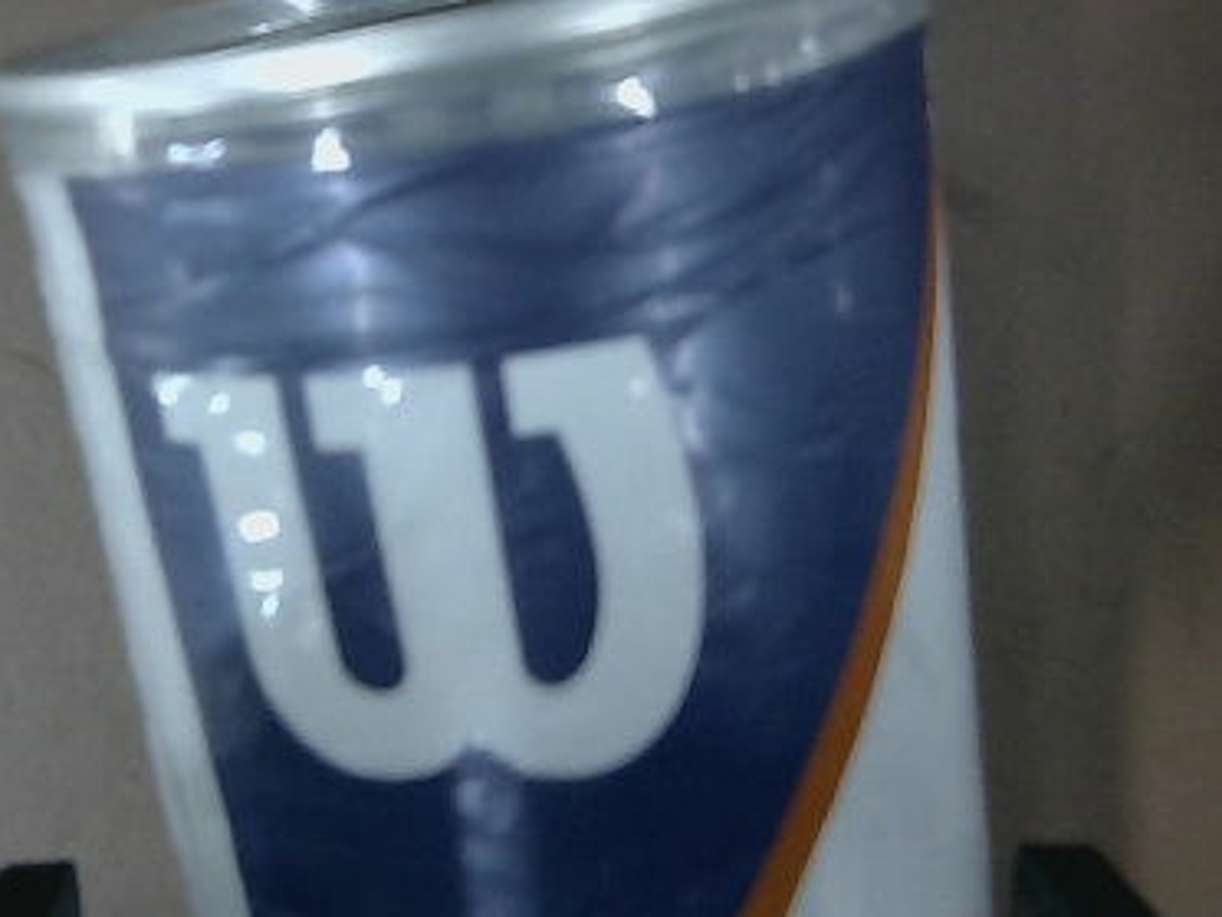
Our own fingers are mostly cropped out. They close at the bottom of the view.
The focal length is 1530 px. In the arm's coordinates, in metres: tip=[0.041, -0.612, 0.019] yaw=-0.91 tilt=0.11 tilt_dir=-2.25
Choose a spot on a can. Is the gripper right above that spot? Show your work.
Can: at (497, 281)
Spot straight below the gripper: (533, 888)
Offset right in the picture ≈ -0.004 m
Offset up in the picture ≈ 0.069 m
Picture right, in the arm's axes = (cos(yaw), sin(yaw)) = (cos(-0.91), sin(-0.91)) = (0.614, -0.790)
Picture up, in the arm's axes = (-sin(yaw), cos(yaw)) = (0.790, 0.614)
Move = offset right × picture right + offset up × picture up = -0.004 × (0.614, -0.790) + 0.069 × (0.790, 0.614) = (0.052, 0.046) m
Target = tip + move = (0.041, -0.612) + (0.052, 0.046) = (0.093, -0.566) m
Length of the move = √(0.052² + 0.046²) = 0.069 m
Lined up (within 0.02 m)? 0.069 ≥ 0.02, so no
